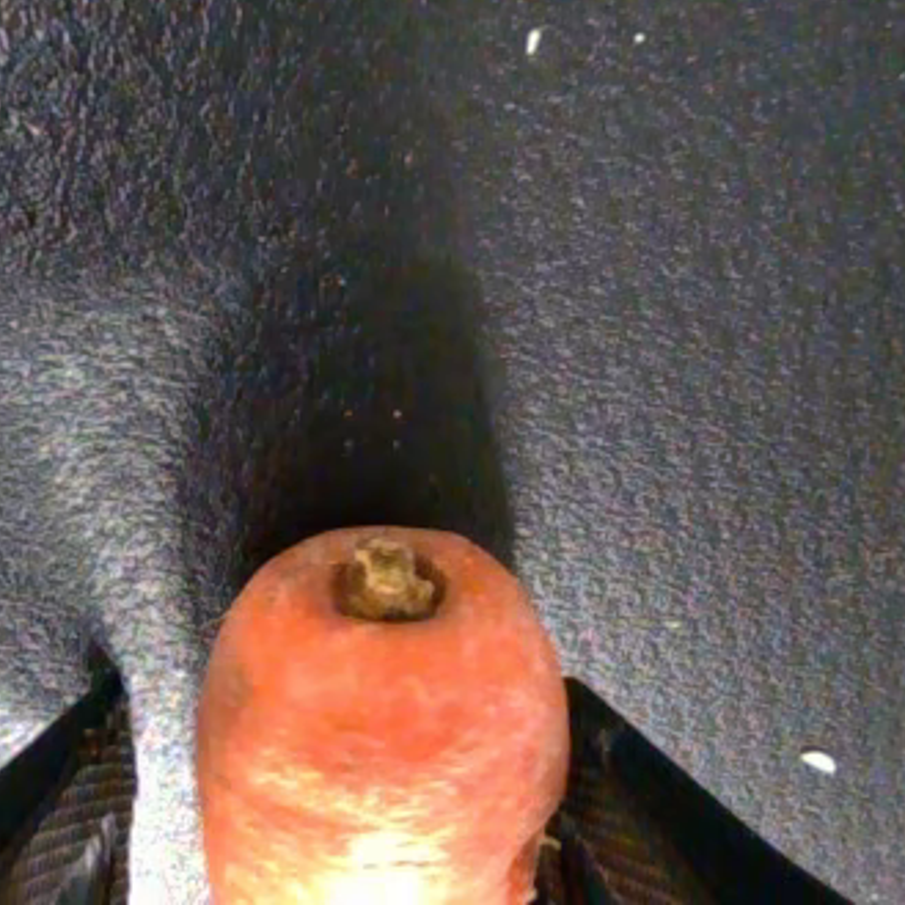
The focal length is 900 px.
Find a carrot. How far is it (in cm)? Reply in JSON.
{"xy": [380, 752], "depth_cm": 7.2}
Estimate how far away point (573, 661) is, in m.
0.11
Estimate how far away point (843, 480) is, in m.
0.10
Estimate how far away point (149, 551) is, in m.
0.09
